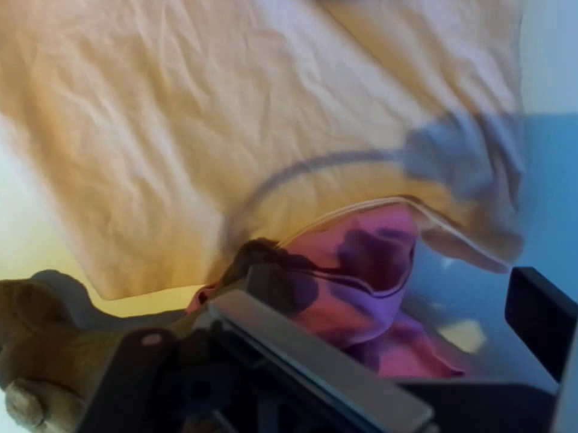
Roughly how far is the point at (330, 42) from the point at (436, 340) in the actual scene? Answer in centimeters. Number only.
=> 18.8
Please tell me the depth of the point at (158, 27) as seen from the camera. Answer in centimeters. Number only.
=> 26.5
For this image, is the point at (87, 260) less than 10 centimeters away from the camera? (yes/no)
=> No
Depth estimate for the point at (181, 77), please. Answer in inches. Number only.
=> 10.5
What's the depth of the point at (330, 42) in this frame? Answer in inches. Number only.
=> 10.1
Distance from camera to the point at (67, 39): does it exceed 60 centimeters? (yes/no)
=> No
